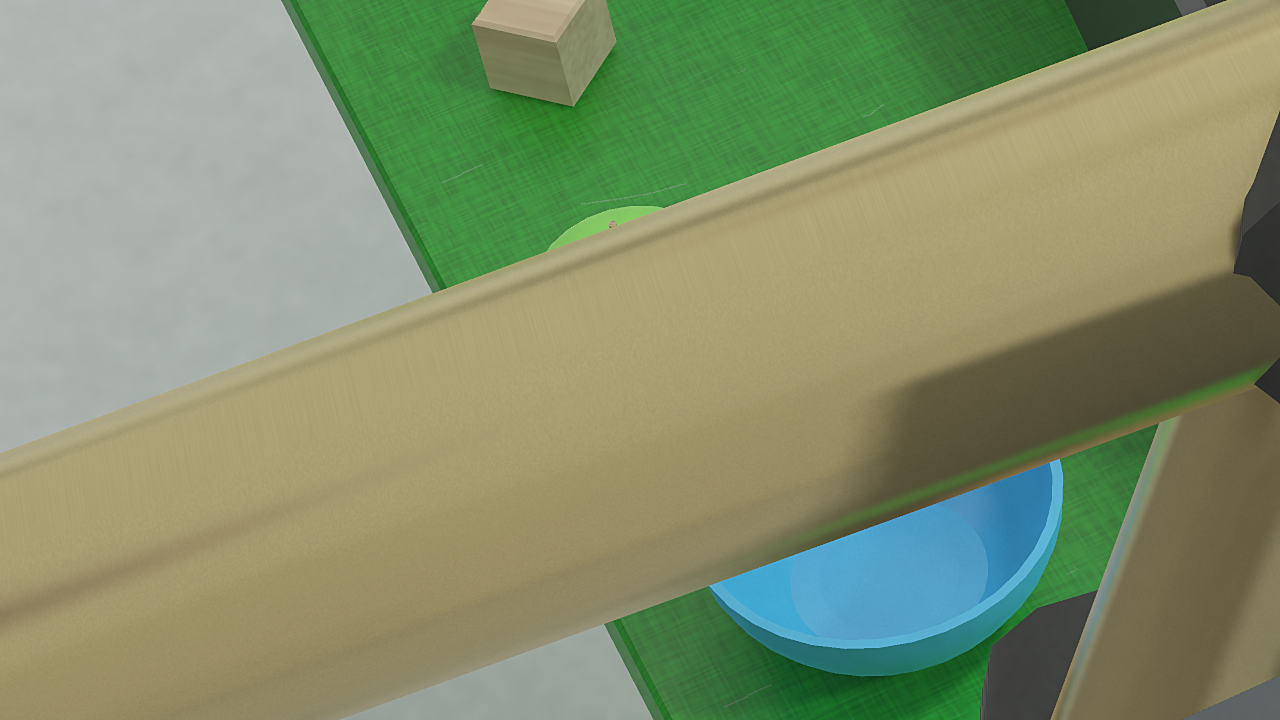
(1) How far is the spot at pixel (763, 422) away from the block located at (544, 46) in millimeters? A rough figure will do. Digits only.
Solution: 653
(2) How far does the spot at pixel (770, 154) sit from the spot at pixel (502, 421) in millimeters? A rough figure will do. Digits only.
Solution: 634
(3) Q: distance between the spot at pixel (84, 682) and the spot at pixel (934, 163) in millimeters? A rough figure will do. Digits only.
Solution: 150
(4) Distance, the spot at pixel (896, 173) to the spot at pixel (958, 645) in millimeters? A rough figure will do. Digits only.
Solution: 451
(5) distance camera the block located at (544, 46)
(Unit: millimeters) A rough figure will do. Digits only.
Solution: 1145
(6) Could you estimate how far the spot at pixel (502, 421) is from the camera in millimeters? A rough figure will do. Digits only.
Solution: 506
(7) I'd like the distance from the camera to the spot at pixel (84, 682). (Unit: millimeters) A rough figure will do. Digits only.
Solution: 511
